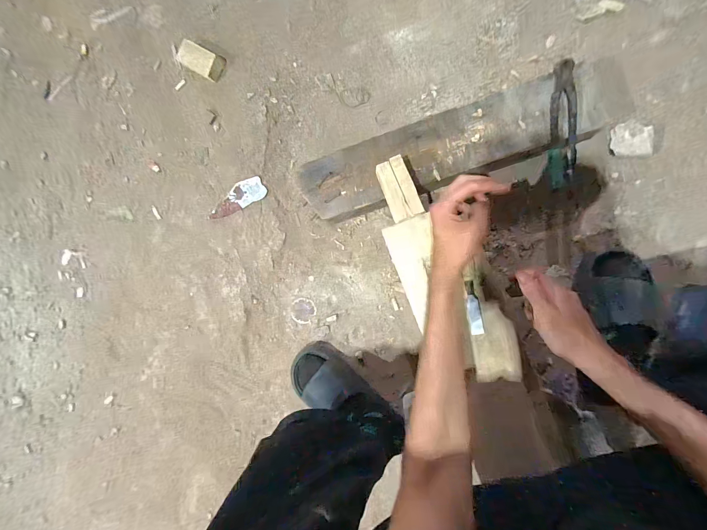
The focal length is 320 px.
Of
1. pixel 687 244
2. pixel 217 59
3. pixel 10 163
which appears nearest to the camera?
pixel 687 244

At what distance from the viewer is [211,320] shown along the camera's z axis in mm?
689

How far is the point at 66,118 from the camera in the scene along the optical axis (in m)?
0.774

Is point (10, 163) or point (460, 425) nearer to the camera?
point (460, 425)

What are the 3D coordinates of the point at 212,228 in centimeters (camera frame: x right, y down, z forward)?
(-30.9, -7.9, 69.5)

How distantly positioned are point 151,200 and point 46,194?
29.4 centimetres

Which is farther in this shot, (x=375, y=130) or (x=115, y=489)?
(x=115, y=489)

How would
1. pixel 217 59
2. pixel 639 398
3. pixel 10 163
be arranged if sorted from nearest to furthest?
pixel 639 398 < pixel 217 59 < pixel 10 163

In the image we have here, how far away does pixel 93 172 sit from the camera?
75.5cm

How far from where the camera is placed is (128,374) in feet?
2.360

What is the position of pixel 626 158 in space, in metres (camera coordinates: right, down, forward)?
(0.488, -0.189, 0.566)

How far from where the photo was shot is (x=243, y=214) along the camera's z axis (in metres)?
0.681

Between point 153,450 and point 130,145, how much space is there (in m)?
0.699

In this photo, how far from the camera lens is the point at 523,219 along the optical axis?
2.004 ft

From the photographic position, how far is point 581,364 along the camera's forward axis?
0.368 metres

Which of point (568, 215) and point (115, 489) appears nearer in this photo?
point (568, 215)

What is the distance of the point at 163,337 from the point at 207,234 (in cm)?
25.2

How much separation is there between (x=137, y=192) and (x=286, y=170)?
1.171 feet

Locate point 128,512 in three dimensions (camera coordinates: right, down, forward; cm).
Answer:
(-50.5, 55.6, 71.3)

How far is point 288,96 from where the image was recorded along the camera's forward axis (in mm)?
687

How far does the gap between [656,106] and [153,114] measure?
3.326ft

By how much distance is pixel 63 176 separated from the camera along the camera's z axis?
2.517 ft

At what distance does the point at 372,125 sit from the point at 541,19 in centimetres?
37.5
